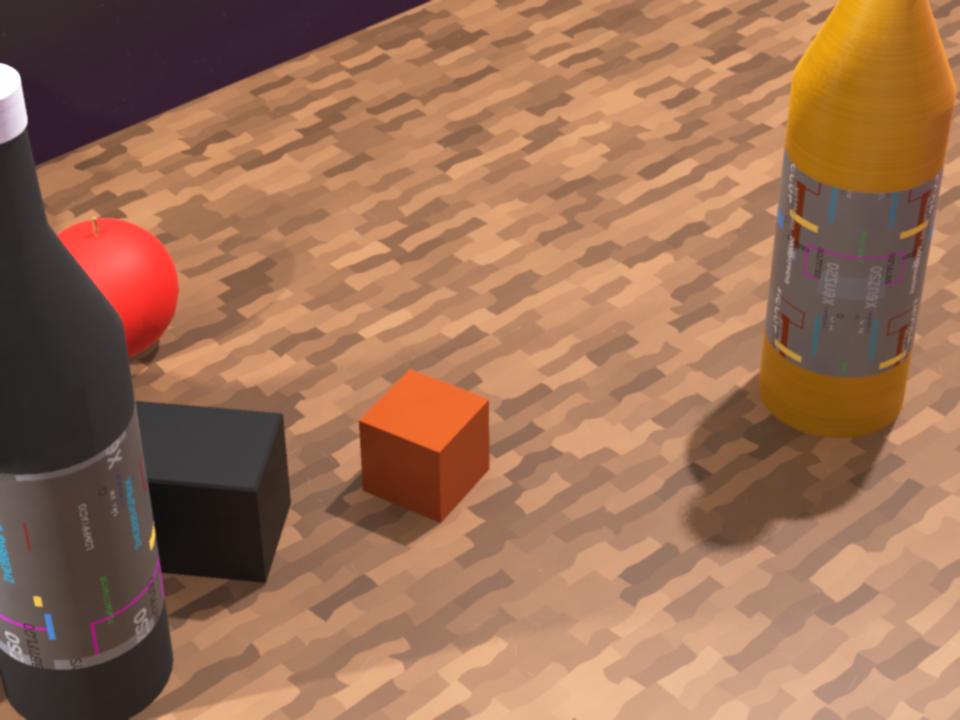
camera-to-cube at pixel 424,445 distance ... 91.4 centimetres
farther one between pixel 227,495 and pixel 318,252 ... pixel 318,252
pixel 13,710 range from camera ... 84.6 centimetres
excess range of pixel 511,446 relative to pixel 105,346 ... 24.5 centimetres
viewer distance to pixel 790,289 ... 94.9 centimetres
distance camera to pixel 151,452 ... 88.9 centimetres
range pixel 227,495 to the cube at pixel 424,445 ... 9.9 centimetres
